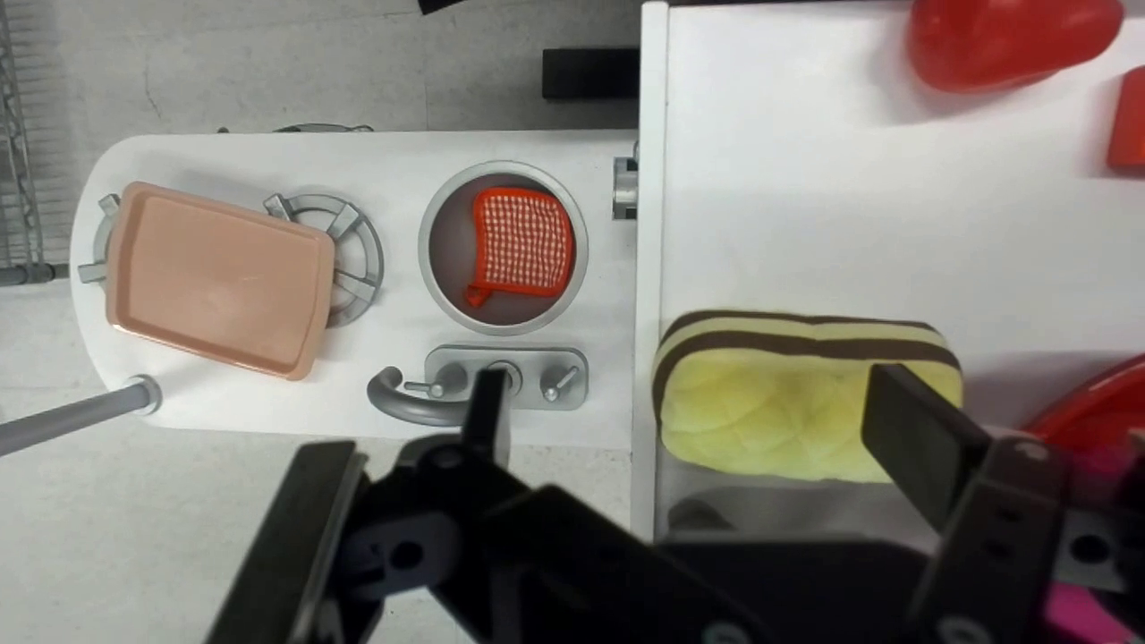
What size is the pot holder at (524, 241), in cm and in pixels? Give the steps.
Physical size ≈ 10.3 cm
Edge pixels: (518, 293), (526, 190)
Size in pixels = sqrt((526 - 518)^2 + (293 - 190)^2) = 103 px
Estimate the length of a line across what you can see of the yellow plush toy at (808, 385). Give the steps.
Physical size ≈ 5.0 cm
Edge pixels: (802, 480), (813, 316)
Size in pixels = sqrt((813 - 802)^2 + (480 - 316)^2) = 164 px
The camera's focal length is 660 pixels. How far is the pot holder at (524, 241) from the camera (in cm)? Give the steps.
Distance = focal length * physical size / size in pixels = 660 * 10.3 / 103 = 66.0 cm
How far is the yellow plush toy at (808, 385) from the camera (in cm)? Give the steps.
Distance = focal length * physical size / size in pixels = 660 * 5.0 / 164 = 20.1 cm
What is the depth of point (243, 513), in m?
1.176
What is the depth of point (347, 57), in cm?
103.7
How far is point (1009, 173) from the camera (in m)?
0.218
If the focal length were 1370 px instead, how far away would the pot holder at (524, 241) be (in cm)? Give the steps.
Distance = focal length * physical size / size in pixels = 1370 * 10.3 / 103 = 137.0 cm
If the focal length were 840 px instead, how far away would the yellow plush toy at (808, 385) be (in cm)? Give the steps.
Distance = focal length * physical size / size in pixels = 840 * 5.0 / 164 = 25.6 cm
